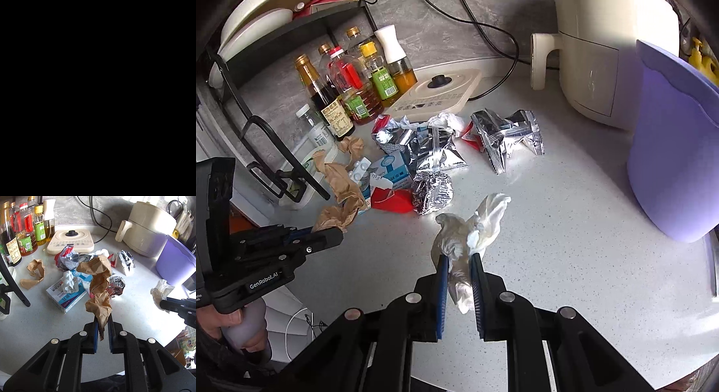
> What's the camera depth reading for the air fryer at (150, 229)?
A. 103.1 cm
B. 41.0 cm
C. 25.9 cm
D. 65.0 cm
C
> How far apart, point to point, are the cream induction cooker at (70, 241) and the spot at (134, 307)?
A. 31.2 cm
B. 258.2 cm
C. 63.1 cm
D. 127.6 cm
A
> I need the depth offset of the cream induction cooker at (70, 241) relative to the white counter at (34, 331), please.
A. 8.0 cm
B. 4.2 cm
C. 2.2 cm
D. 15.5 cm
D
